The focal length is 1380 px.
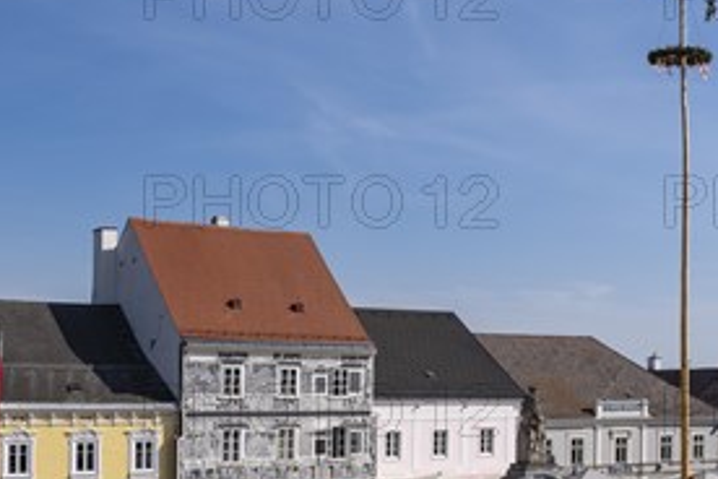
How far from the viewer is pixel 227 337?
47.4 m

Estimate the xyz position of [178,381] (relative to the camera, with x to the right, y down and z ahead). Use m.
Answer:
(-6.10, 4.79, 46.62)

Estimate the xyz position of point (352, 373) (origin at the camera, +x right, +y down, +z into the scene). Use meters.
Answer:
(-0.24, 4.93, 50.61)

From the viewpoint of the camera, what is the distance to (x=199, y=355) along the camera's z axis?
154 feet

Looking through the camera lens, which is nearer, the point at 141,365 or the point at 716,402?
the point at 141,365

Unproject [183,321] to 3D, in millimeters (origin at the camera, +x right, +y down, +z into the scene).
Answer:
(-5945, 2787, 46852)

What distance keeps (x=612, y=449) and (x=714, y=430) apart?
18.9ft

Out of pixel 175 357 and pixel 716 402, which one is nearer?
pixel 175 357

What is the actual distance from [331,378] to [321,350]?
3.91 ft

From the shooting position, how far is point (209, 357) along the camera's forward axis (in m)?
47.1

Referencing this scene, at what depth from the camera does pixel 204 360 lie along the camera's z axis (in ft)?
154

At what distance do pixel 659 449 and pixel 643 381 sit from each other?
3569 millimetres

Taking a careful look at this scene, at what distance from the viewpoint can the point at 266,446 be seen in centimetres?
4835

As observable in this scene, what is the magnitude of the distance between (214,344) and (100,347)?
403 cm

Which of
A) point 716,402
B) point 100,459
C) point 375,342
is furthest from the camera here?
point 716,402

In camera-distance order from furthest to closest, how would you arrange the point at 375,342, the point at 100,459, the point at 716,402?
the point at 716,402
the point at 375,342
the point at 100,459

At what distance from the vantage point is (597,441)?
2220 inches

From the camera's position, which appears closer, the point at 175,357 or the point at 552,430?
the point at 175,357

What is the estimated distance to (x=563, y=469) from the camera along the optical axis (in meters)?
54.1

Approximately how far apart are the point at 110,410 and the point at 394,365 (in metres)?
13.0

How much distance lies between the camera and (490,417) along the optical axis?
54839 mm

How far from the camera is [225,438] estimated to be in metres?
47.5

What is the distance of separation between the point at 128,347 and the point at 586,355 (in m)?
22.2
